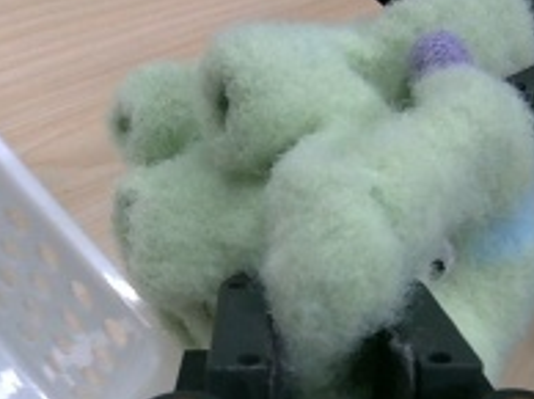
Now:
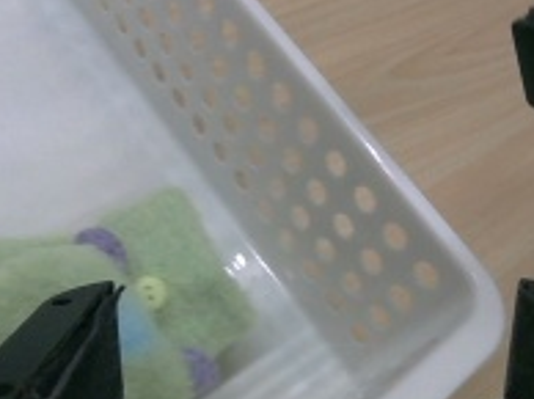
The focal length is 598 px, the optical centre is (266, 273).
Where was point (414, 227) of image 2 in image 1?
[93, 281]
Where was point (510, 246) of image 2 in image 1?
hidden
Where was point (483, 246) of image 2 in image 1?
hidden
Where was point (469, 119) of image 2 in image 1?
hidden
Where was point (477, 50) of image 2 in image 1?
hidden
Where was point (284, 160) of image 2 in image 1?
out of view
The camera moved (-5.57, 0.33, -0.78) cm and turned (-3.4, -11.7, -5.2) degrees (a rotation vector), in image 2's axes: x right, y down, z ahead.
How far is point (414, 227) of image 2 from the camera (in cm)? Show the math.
Same point in image 1: (93, 281)
Lens distortion: small
With the camera's turn undone = (93, 281) rotated by (3.4, 11.7, 5.2) degrees = (221, 236)
Parallax in x = 221 - 414 = -193 px
Pixels from centre = 221 - 266 = -45 px
Depth = (focal length * move right - pixels from centre * move ahead) / parallax = (598 * (-5.57) - (-45) * (-0.78)) / (-193) = (-3330.86 - 35.1) / (-193) = -3365.96 / (-193) = 17.4 cm
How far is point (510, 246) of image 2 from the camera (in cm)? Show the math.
Same point in image 1: hidden, so can't triangulate
Depth: about 29.1 cm
